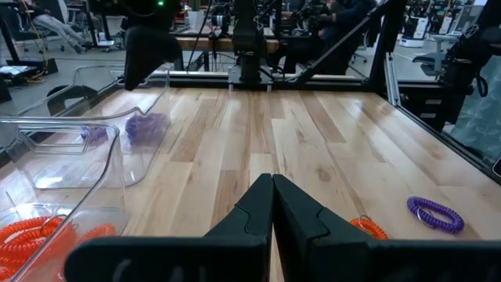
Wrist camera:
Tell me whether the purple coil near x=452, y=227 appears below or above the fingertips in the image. below
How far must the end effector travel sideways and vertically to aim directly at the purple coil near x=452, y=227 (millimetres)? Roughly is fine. right by 211, down by 126
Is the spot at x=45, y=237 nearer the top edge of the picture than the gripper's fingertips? no
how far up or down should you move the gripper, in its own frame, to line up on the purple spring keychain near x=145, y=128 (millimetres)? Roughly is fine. down by 52
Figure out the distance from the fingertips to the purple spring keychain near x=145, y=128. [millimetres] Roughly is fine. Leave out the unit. 324
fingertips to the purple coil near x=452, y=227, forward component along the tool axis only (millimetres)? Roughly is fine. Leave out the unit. 134
